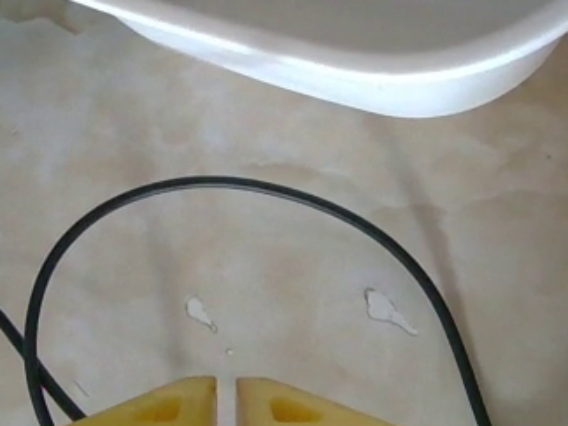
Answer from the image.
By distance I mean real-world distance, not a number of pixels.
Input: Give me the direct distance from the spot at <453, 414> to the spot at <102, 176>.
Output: 12.2 centimeters.
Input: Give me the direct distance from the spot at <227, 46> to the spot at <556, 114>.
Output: 9.6 centimeters.
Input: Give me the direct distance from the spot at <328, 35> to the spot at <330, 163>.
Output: 3.9 centimeters.
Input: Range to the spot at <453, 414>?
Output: 18.1 centimeters.
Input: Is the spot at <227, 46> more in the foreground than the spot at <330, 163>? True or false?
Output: True.
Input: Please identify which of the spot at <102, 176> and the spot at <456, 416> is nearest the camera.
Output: The spot at <456, 416>.
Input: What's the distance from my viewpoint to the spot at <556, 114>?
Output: 18.8 centimeters.
